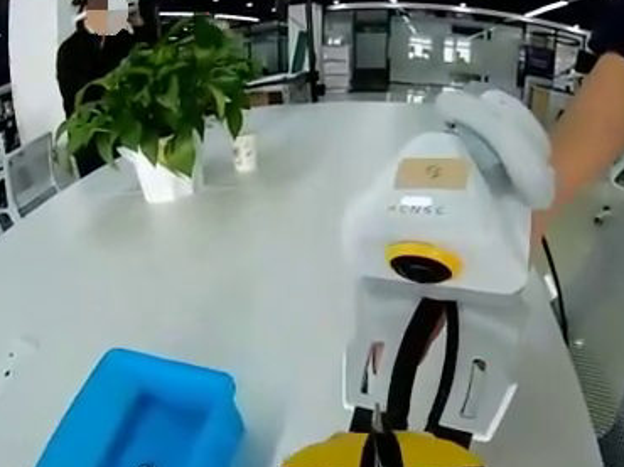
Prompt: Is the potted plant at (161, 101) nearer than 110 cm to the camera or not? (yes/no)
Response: yes

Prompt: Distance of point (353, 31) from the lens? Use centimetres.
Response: 535.2 cm

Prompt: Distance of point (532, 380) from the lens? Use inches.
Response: 9.1 in

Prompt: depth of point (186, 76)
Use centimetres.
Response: 52.0 cm

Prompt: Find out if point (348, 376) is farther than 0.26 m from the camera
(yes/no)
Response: no

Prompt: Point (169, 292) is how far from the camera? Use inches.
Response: 15.6 in

